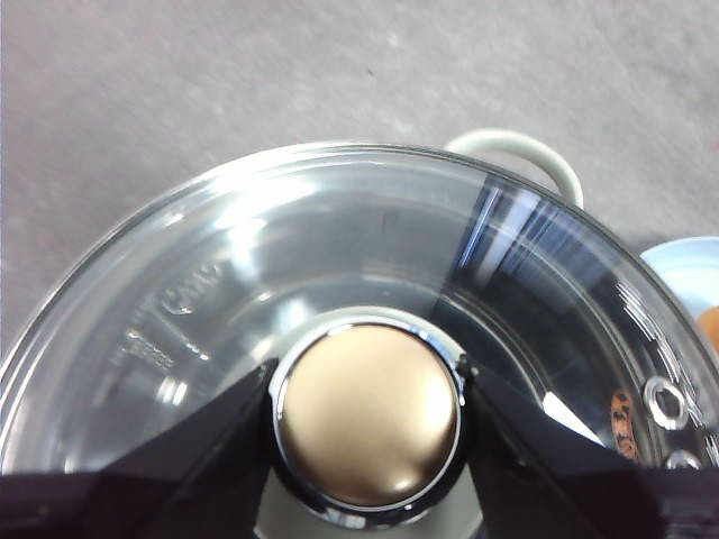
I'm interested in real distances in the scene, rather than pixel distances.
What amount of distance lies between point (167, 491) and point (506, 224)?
0.173m

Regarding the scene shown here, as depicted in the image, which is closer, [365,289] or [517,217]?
[517,217]

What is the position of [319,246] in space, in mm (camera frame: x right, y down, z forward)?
(-21, -10, 224)

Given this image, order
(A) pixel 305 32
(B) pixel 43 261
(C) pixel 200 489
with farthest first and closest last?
(A) pixel 305 32, (B) pixel 43 261, (C) pixel 200 489

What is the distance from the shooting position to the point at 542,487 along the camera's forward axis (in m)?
0.079

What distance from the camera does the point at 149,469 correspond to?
7.9 centimetres

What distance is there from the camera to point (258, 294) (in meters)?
0.224

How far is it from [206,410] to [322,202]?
12.9 centimetres

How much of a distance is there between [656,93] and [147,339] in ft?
1.374

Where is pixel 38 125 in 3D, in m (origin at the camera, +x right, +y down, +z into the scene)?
(-0.248, -0.110, 0.386)

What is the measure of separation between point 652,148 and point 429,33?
202mm

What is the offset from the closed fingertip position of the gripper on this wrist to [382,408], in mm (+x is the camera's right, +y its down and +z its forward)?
(3, 1, -30)

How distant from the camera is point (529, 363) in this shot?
8.77 inches

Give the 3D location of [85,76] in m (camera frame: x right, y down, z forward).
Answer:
(-0.224, -0.154, 0.407)

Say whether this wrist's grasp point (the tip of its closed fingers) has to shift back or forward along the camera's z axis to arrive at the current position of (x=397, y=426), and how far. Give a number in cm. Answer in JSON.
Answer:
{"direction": "back", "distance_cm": 3.1}

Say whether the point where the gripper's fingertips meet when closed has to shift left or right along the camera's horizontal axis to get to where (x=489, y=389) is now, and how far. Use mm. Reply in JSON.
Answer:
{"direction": "right", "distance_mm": 26}

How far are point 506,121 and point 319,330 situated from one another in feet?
1.101

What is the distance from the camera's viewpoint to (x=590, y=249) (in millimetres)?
202

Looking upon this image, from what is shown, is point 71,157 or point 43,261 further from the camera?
point 71,157

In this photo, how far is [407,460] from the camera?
0.325ft

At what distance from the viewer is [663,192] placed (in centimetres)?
37.4

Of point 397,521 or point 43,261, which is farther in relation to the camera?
point 43,261

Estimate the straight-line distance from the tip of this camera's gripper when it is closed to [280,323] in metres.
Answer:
0.103

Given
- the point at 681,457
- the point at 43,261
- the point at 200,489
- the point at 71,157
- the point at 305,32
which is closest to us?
the point at 200,489

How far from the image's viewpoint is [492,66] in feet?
1.382

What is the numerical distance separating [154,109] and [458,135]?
0.768 ft

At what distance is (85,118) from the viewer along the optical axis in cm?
38.9
